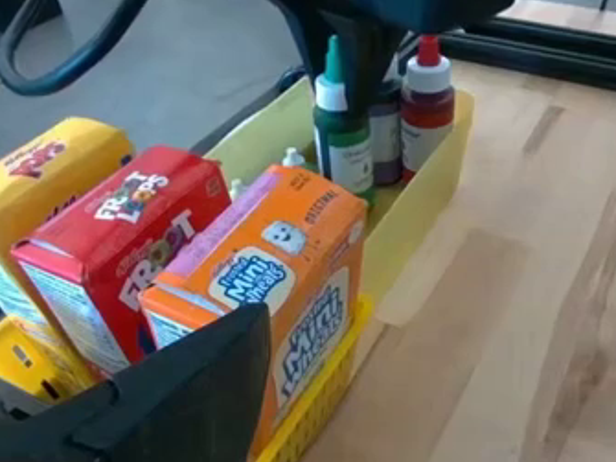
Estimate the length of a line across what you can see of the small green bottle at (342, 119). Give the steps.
Actual span ≈ 3.1 cm
Edge pixels: (315, 122), (367, 118)
Span in the image = sqrt((367 - 315)^2 + (122 - 118)^2) = 52 px
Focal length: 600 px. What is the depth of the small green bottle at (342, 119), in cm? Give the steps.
Depth = focal length * actual span / span in the image = 600 * 3.1 / 52 = 35.8 cm
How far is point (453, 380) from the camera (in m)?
0.312
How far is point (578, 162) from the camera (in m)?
0.453
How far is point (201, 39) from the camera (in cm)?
266.7
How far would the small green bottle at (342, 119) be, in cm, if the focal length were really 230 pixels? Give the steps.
Depth = focal length * actual span / span in the image = 230 * 3.1 / 52 = 13.7 cm
